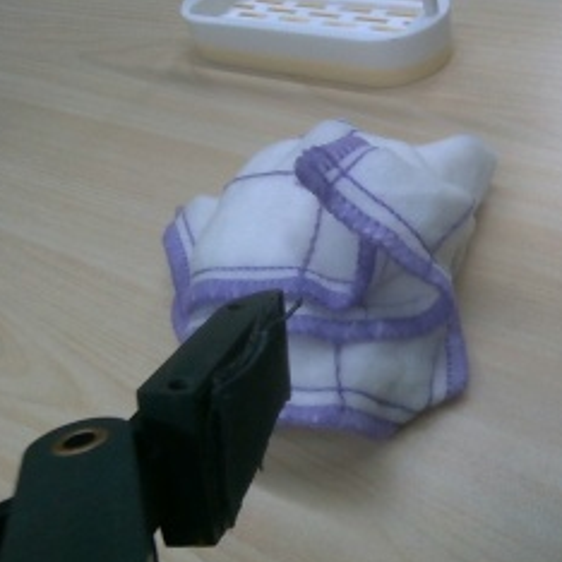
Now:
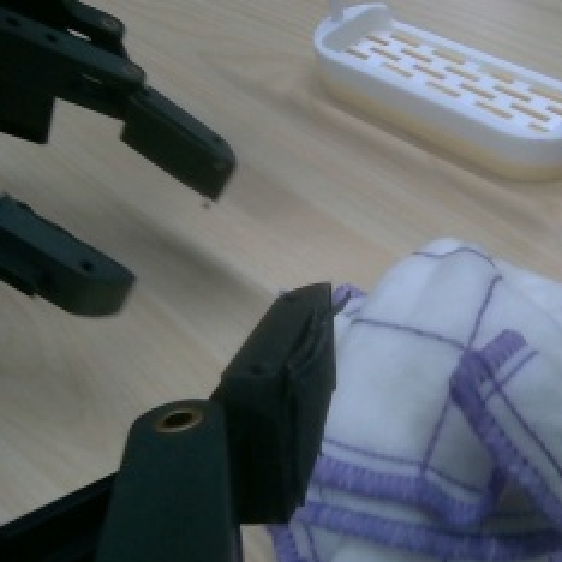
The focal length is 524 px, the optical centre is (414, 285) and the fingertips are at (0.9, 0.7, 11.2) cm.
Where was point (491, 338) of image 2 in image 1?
[334, 140]
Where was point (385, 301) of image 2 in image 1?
[254, 163]
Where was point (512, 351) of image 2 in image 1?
[354, 147]
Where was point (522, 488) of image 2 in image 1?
[378, 245]
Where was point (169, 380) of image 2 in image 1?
[83, 306]
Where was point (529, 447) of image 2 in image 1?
[379, 212]
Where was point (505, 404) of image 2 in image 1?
[353, 184]
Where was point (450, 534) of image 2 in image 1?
[338, 322]
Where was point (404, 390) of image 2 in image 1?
[277, 216]
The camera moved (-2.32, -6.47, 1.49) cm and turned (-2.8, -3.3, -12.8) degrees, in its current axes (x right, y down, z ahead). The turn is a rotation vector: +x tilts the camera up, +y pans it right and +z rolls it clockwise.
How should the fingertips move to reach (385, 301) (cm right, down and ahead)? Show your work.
In image 1: (254, 163)
Lens distortion: small
Corrected for the turn = (254, 163) rotated by (2.8, 3.3, 12.8) degrees = (318, 109)
Shift in y = 109 - 301 = -192 px
Pixels from centre = 109 - 285 = -176 px
Depth = (focal length · move down - pixels from centre · move ahead) / shift = (524 · (-6.47) - (-176) · 1.49) / (-192) = (-3390.28 - (-262.24)) / (-192) = -3128.04 / (-192) = 16.3 cm
Right of the camera = (x - centre x) · depth / focal length = (385 - 414) · 16.3 / 524 = -0.9 cm
Down from the camera = (y - centre y) · depth / focal length = (301 - 285) · 16.3 / 524 = 0.5 cm
From the fingertips = (right, down, depth) - fingertips = (-0.9, 0.5, 16.3) - (0.9, 0.7, 11.2) = (-1.8, -0.2, 5.1) cm
Between the fingers? no
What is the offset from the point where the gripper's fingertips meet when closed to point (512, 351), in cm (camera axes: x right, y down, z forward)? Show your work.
In image 1: (354, 147)
Lens distortion: small
Corrected for the turn = (354, 147) rotated by (2.8, 3.3, 12.8) degrees = (419, 113)
Shift in y = 113 - 351 = -238 px
Pixels from centre = 113 - 285 = -172 px
Depth = (focal length · move down - pixels from centre · move ahead) / shift = (524 · (-6.47) - (-172) · 1.49) / (-238) = (-3390.28 - (-256.28)) / (-238) = -3134 / (-238) = 13.2 cm
Right of the camera = (x - centre x) · depth / focal length = (512 - 414) · 13.2 / 524 = 2.5 cm
Down from the camera = (y - centre y) · depth / focal length = (351 - 285) · 13.2 / 524 = 1.7 cm
From the fingertips = (right, down, depth) - fingertips = (2.5, 1.7, 13.2) - (0.9, 0.7, 11.2) = (1.6, 1.0, 2.0) cm
Between the fingers? no
